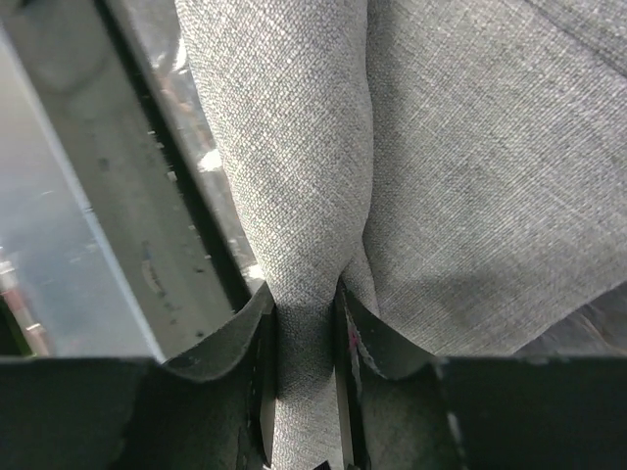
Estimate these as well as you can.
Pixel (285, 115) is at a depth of 9.4 centimetres.
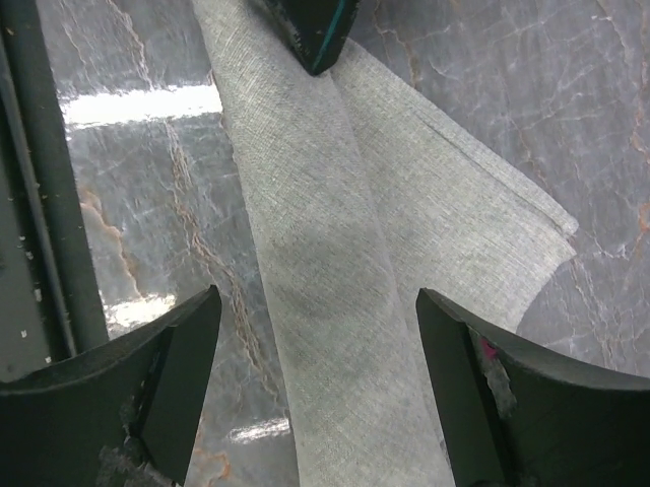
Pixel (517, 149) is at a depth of 20.9 centimetres.
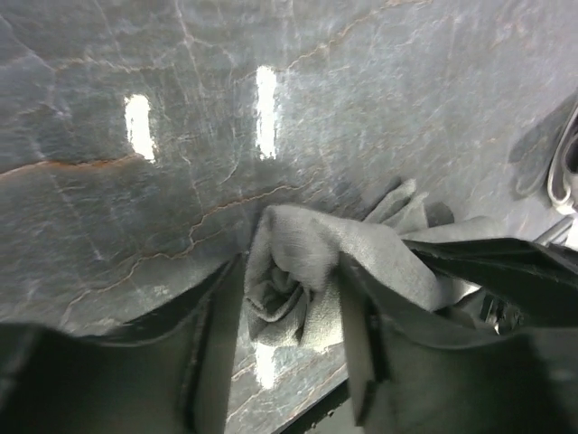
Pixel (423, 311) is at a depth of 8.7 centimetres.
